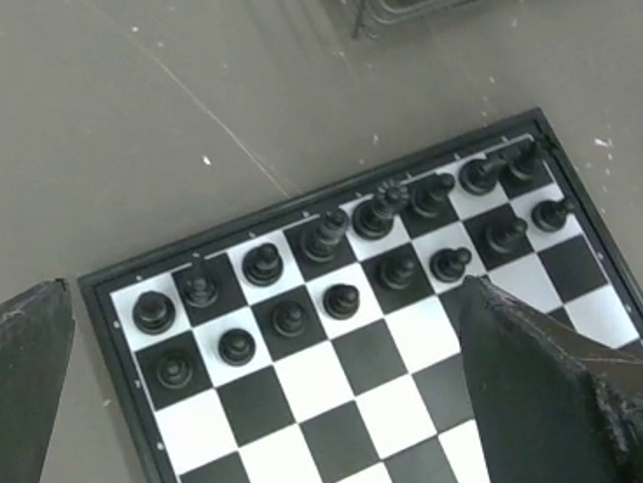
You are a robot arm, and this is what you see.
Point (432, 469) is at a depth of 391 millimetres.
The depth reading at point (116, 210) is 416 millimetres.
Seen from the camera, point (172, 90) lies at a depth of 442 millimetres.
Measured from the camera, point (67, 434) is 379 millimetres away.
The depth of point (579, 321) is 429 millimetres.
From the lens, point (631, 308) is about 437 millimetres away.
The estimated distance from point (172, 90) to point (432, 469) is 282 millimetres.
